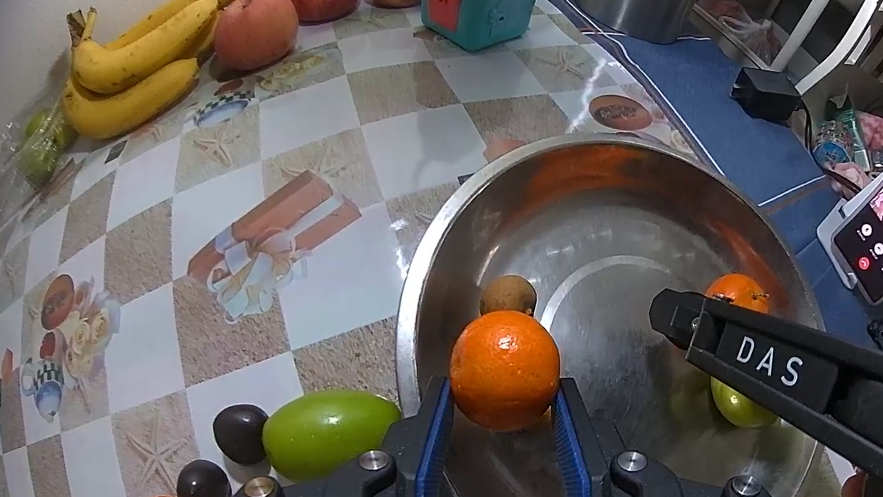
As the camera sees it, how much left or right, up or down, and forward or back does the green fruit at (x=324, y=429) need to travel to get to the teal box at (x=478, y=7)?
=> right 0.048 m, then up 0.251 m, then forward 0.103 m
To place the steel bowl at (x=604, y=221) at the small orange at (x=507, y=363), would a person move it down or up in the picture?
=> down
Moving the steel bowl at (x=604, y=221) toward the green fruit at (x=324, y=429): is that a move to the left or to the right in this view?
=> left
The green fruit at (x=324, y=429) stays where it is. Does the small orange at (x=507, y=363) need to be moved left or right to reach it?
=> left
